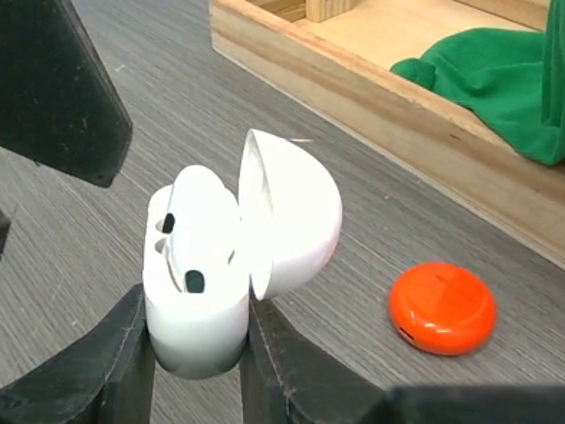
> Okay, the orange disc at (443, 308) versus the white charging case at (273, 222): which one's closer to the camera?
The white charging case
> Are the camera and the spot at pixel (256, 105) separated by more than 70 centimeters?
Nope
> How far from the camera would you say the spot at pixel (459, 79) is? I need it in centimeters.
About 43.2 centimeters
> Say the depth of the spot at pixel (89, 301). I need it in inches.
About 11.8 inches
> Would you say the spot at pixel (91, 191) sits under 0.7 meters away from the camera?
Yep
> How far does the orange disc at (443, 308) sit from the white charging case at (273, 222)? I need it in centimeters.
About 19.3 centimeters
